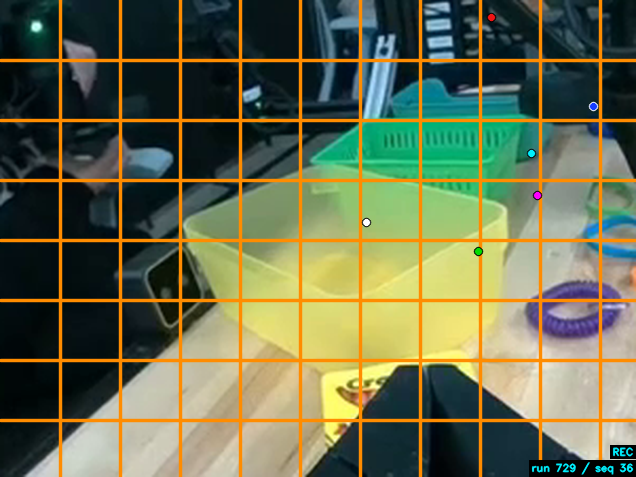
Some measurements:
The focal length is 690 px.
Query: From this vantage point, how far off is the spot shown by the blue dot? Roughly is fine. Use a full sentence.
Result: The range from the camera to the spot shown by the blue dot is 46 cm.
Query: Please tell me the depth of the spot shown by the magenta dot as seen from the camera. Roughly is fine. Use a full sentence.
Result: The distance between the lens and the spot shown by the magenta dot is 56 cm.
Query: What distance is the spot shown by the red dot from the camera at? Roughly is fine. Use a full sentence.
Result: The depth at the spot shown by the red dot is 75 cm.
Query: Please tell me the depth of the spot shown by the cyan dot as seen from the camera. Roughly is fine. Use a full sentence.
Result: The image puts the spot shown by the cyan dot at a depth of 64 cm.
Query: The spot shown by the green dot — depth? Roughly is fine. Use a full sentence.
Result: Relative to the camera, the spot shown by the green dot sits at a depth of 37 cm.
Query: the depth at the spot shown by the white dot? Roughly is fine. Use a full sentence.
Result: Relative to the camera, the spot shown by the white dot sits at a depth of 49 cm.
